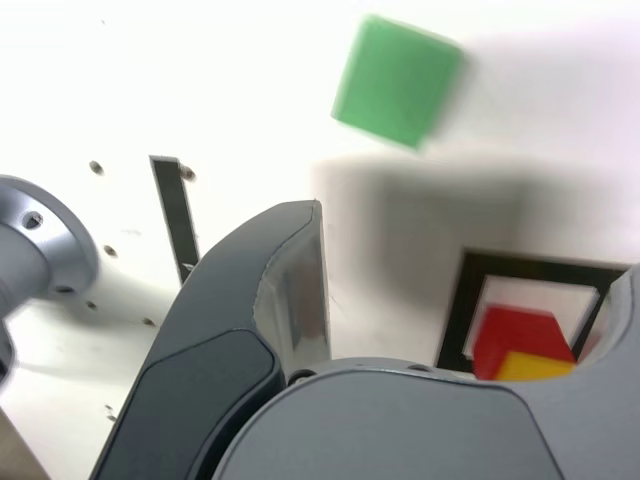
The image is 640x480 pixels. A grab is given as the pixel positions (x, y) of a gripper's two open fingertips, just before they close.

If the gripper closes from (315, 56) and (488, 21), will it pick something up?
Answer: Yes

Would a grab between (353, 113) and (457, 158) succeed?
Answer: No

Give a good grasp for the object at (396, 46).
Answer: [[331, 54], [460, 99]]

